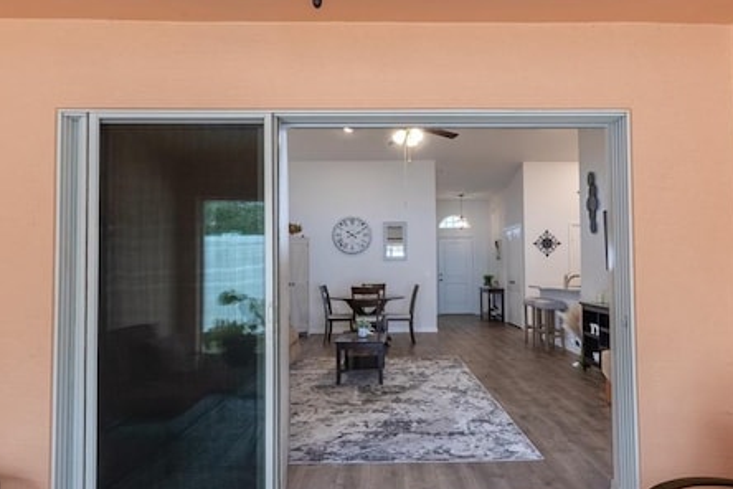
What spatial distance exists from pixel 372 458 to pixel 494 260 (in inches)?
332

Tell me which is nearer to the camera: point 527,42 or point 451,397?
point 527,42

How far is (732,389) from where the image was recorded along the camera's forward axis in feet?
8.26

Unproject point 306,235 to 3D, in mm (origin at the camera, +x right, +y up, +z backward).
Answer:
(-942, 150, -8700)

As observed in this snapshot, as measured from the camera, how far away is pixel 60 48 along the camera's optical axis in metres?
2.61

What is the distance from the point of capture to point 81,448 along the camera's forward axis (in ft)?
8.49

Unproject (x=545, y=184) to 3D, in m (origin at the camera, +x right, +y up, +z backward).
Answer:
(2.87, 0.96, -8.49)

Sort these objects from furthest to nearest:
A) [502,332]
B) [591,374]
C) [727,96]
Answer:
[502,332], [591,374], [727,96]

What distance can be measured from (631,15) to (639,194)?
33.4 inches

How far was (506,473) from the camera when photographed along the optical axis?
317 centimetres

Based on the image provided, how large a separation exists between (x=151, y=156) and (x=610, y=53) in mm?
2276

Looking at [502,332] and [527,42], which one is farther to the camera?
[502,332]

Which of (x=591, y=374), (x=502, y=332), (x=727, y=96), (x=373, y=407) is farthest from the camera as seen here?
(x=502, y=332)

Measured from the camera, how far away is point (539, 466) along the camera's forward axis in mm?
3240

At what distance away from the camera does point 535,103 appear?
2.57 m

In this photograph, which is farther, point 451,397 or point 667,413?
point 451,397

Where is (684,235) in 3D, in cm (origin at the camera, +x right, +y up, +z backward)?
(153, 4, -253)

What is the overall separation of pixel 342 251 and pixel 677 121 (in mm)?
6520

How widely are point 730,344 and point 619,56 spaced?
1.48 metres

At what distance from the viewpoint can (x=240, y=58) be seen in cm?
261

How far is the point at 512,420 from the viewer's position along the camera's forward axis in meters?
4.16

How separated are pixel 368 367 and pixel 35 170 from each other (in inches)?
157

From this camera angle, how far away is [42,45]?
2.60 metres
